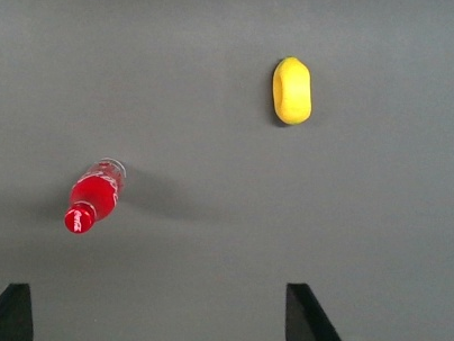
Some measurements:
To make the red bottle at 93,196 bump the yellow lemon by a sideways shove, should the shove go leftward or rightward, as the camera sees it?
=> Rightward.
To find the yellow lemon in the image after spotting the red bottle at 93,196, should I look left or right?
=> Right.
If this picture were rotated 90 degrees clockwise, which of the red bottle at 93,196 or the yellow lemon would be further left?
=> The red bottle.
